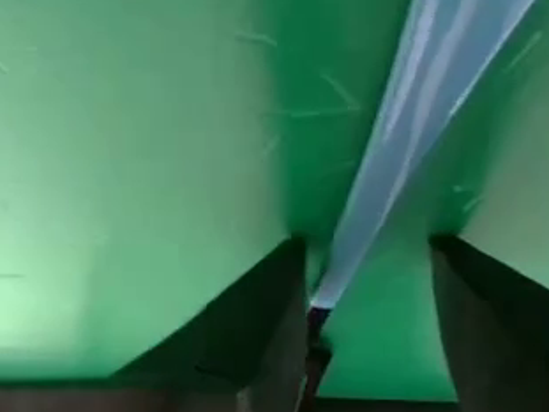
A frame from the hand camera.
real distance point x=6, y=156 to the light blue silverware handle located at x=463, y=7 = 0.075 meters.
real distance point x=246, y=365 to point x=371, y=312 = 0.067 meters.
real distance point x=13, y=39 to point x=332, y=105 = 0.043 meters.
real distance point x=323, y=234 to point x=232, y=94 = 0.036 meters.
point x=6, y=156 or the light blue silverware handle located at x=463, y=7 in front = The light blue silverware handle located at x=463, y=7.
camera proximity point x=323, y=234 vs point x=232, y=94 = Point x=232, y=94.
